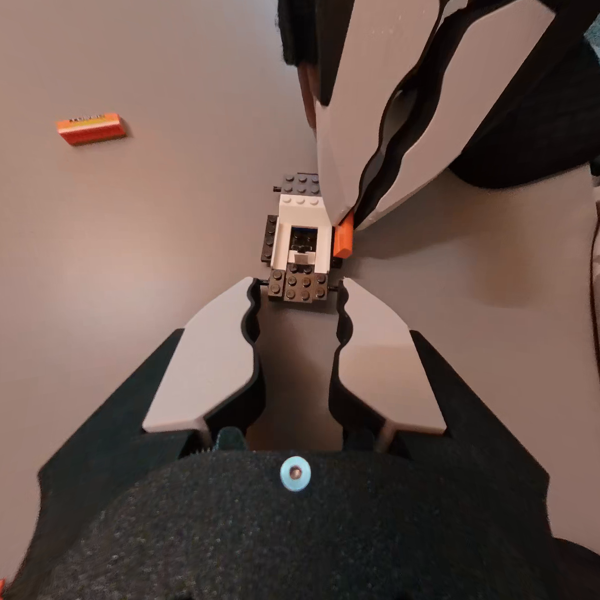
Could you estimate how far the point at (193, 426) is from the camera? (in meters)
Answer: Roughly 0.061 m.
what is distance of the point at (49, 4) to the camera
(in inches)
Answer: Looks like 6.4 in.
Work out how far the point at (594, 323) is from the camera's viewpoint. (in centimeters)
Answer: About 19.2 cm.
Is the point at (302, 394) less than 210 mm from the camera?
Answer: Yes.
